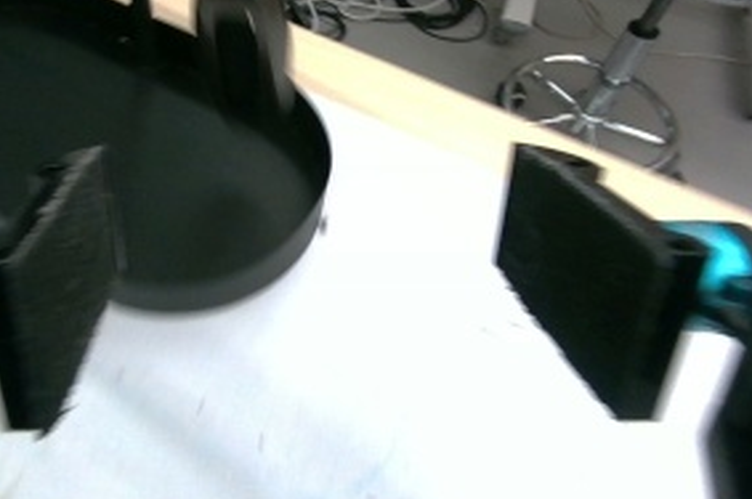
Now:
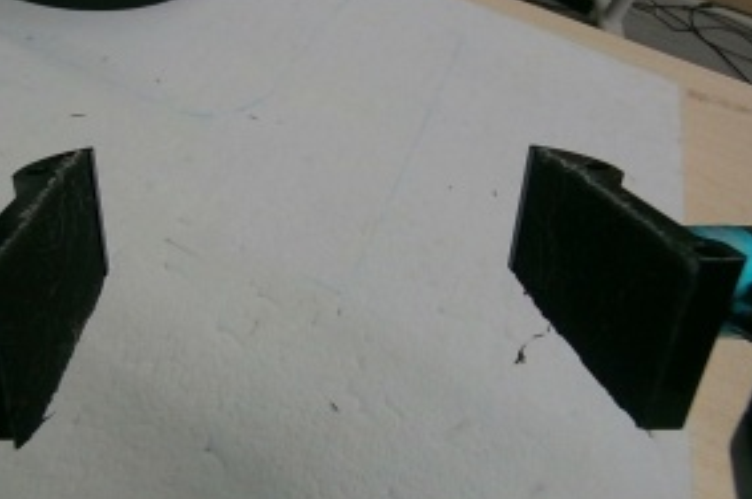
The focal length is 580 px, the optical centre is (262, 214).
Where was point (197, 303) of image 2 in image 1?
out of view
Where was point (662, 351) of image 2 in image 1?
on the gripper
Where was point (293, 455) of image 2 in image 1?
out of view
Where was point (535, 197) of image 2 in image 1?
on the gripper
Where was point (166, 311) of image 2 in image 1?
out of view
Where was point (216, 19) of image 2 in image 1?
[325, 315]
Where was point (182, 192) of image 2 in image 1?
out of view
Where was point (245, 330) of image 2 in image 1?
out of view
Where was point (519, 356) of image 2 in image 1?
out of view
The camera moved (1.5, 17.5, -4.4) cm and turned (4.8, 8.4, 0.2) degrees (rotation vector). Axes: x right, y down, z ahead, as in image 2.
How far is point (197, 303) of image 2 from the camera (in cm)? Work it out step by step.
Same point in image 1: out of view, so can't triangulate
Depth by eye ≈ 19.3 cm
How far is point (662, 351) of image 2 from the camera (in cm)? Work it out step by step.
Same point in image 1: it moves with the camera, so can't triangulate
Depth by eye ≈ 7.7 cm
